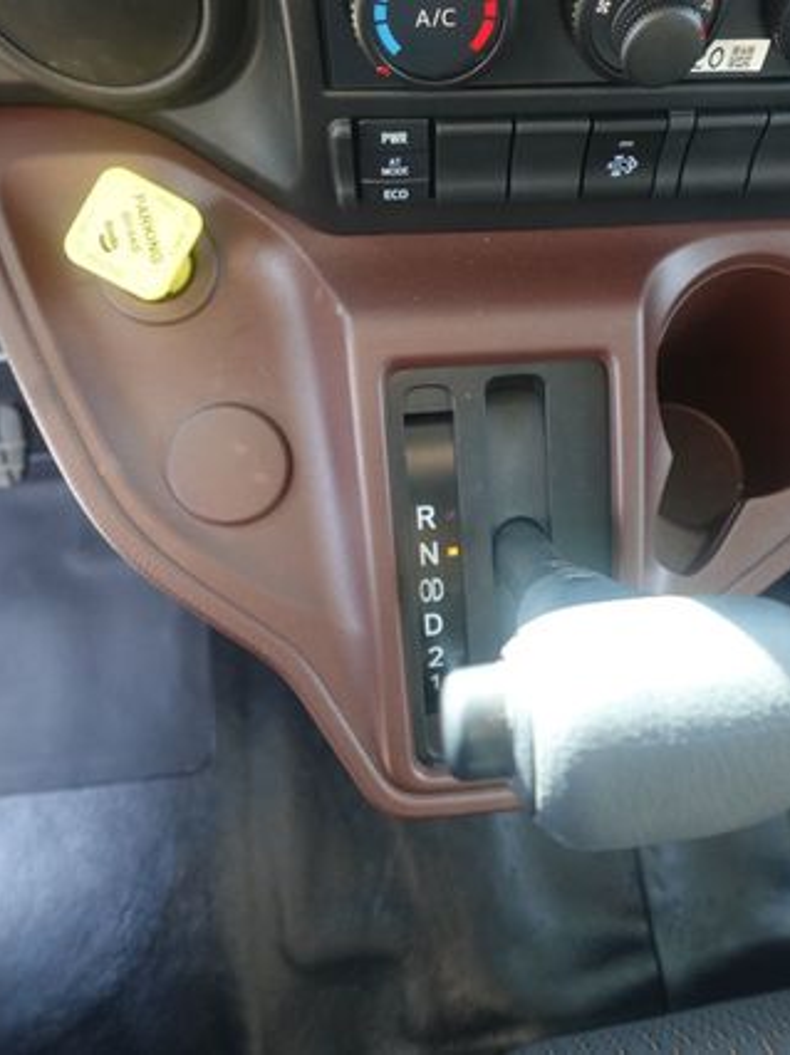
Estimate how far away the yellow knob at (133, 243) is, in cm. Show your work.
Edges: (76, 212), (193, 275)
True span ≈ 5.6 cm
Apparent span = sqrt((193 - 76)^2 + (275 - 212)^2) = 133 px
Focal length ≈ 880 px
Distance = focal length * true span / apparent span = 880 * 5.6 / 133 = 37.1 cm
